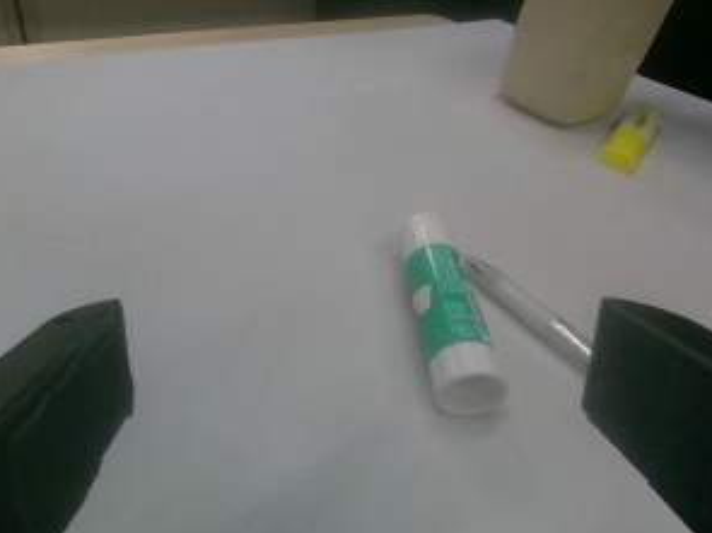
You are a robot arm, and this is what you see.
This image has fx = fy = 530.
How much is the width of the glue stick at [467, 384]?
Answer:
2.3 centimeters
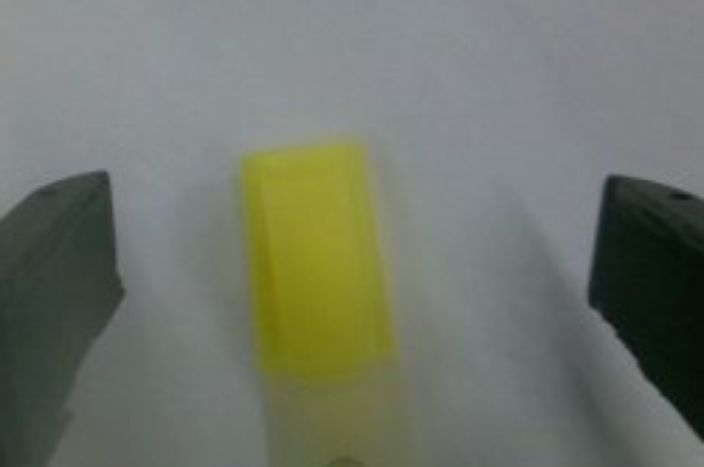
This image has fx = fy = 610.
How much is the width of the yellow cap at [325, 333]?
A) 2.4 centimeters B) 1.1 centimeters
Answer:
A)
